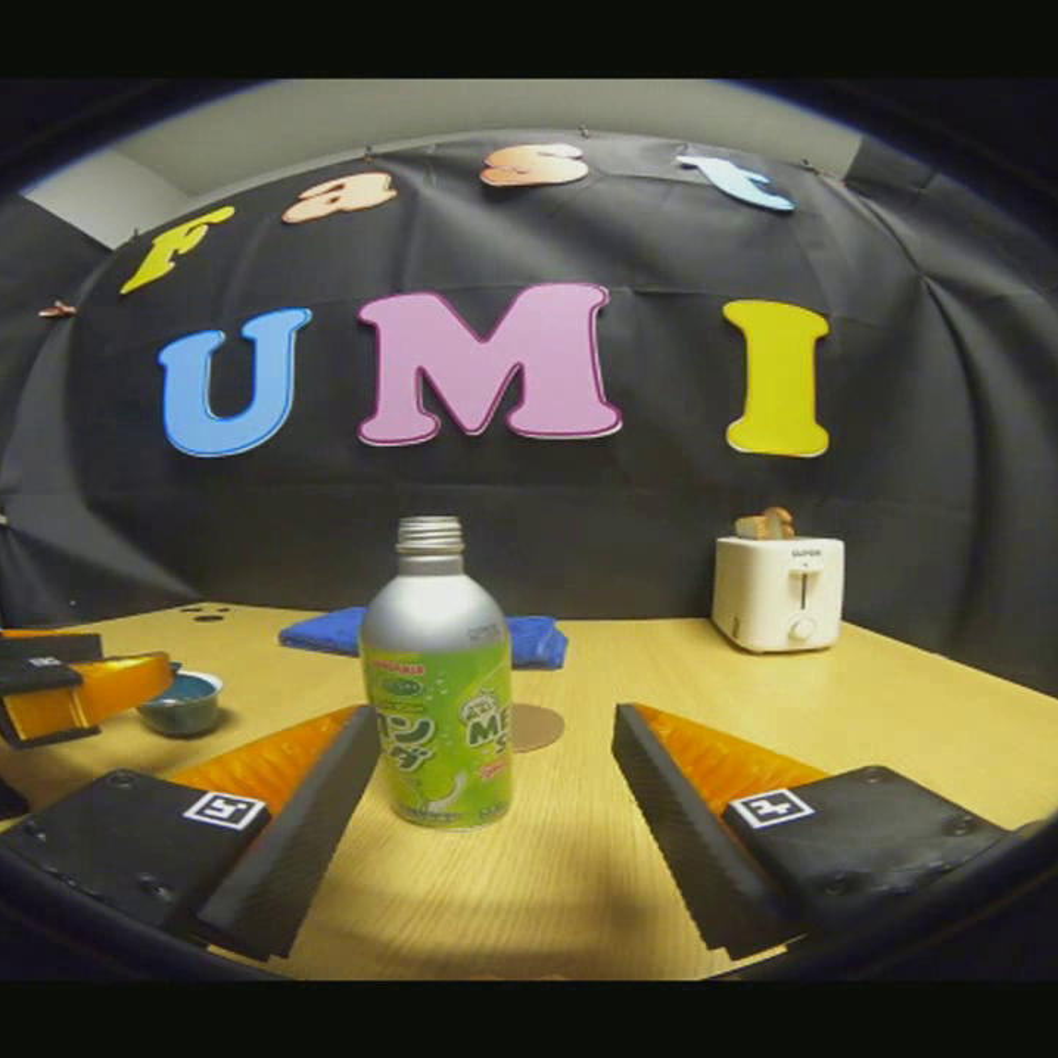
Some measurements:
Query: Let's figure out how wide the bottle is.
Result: Somewhere near 6.4 cm.
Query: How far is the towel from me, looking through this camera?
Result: Close to 56.0 cm.
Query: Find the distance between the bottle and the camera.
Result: 18.0 cm.
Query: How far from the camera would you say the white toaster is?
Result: Depth: 44.5 cm.
